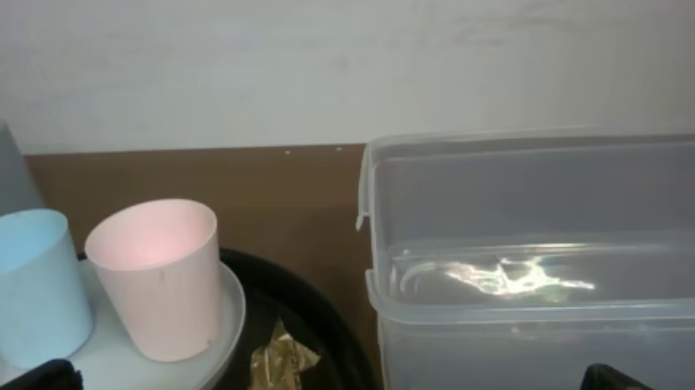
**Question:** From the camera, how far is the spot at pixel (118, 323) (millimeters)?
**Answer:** 365 millimeters

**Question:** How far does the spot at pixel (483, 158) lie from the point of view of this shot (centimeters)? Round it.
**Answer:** 37 centimeters

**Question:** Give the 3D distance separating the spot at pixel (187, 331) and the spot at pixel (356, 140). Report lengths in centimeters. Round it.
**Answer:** 38 centimeters

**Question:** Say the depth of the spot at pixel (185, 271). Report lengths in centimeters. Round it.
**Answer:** 28 centimeters

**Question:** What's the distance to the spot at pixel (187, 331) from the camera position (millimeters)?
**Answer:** 312 millimeters

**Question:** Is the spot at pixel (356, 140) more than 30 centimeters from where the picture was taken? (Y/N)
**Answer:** Y

